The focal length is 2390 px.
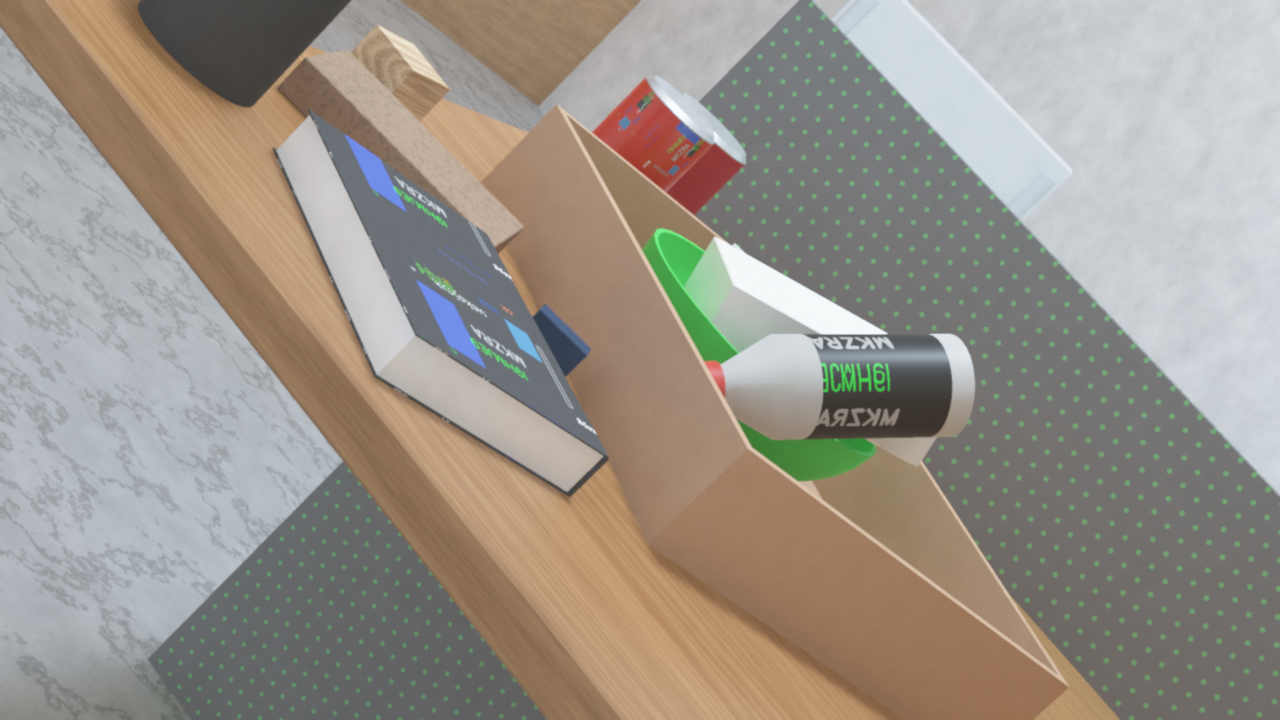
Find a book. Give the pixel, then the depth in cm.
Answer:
(437, 307), 118.3 cm

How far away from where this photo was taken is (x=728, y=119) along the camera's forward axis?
6.662 ft

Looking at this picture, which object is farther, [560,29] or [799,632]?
[560,29]

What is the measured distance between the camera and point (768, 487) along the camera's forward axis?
1.27m

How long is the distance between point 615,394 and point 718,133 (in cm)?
45.6

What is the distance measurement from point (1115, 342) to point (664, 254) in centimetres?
49.8

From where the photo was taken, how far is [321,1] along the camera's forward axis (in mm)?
1273

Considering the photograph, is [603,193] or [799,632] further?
[603,193]

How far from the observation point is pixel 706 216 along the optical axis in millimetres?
2032

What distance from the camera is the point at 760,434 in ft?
4.74

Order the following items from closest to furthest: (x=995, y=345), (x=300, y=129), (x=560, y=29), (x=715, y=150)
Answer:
1. (x=300, y=129)
2. (x=715, y=150)
3. (x=995, y=345)
4. (x=560, y=29)

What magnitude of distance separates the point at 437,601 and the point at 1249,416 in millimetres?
2188

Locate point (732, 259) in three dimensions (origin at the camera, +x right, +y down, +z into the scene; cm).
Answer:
(5.8, -6.3, 150.4)

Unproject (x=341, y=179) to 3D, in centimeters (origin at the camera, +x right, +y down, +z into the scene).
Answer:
(-15.3, -9.3, 122.7)

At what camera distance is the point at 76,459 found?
2.40 metres

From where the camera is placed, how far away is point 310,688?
2.14m

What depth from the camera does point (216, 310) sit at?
9.869 feet

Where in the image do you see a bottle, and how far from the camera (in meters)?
(850, 386), 1.368 meters

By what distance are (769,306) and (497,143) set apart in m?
0.36
